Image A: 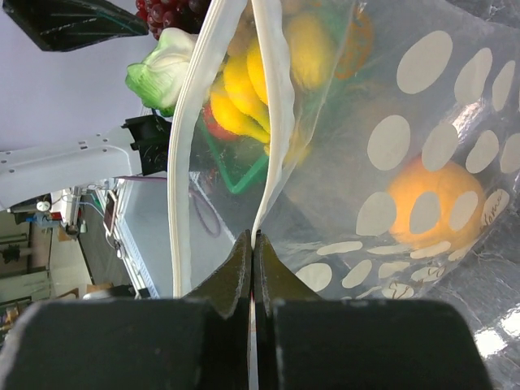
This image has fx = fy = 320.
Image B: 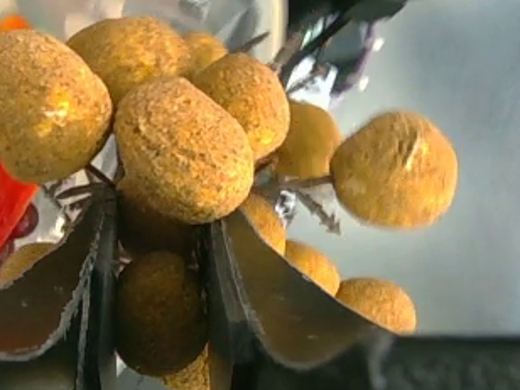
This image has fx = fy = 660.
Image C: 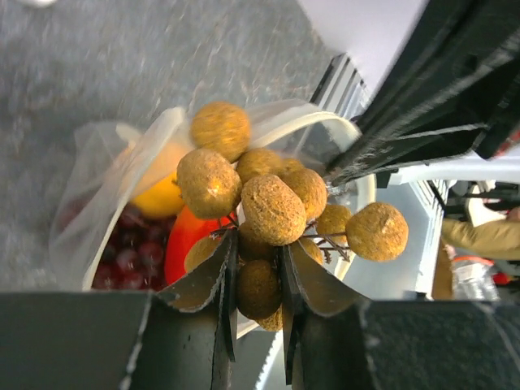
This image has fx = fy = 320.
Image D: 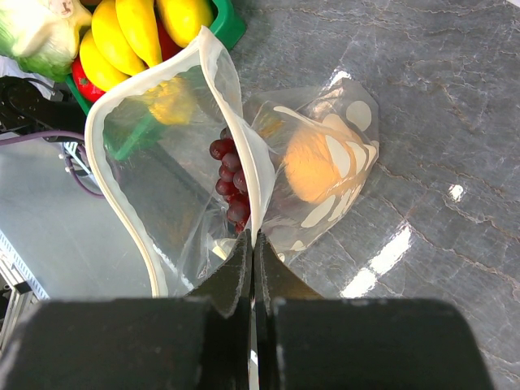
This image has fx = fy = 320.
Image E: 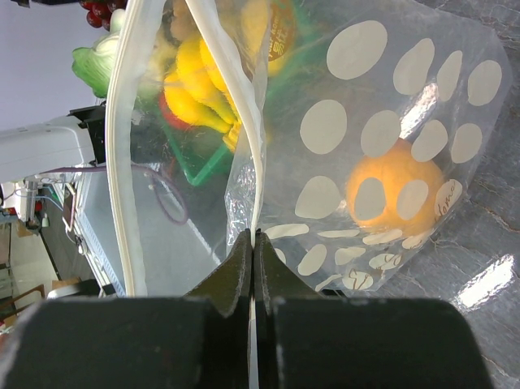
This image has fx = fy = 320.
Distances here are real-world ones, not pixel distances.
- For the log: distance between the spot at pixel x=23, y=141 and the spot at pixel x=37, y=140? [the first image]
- Estimated: 2.7 cm.
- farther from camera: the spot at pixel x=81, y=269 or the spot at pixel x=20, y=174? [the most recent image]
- The spot at pixel x=81, y=269, I'd say.
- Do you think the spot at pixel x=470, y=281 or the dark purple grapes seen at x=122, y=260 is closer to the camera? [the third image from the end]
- The dark purple grapes seen at x=122, y=260, I think.
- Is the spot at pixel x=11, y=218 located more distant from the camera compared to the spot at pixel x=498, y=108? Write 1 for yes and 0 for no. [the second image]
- 0
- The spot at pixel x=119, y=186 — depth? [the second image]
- 12.9 cm.
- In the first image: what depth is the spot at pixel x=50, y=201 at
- 129.4 cm, roughly.
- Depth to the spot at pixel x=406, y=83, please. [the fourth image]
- Maybe 29.7 cm.
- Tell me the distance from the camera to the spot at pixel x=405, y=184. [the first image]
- Roughly 25.8 cm from the viewpoint.
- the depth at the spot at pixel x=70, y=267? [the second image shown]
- It's about 9.8 cm away.
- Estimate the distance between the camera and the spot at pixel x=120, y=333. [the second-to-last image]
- It's 3.2 cm away.
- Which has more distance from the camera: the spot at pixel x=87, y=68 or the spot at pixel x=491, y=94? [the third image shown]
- The spot at pixel x=87, y=68 is the farther one.
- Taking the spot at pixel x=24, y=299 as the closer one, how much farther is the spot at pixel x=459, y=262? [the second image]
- About 54.6 cm.
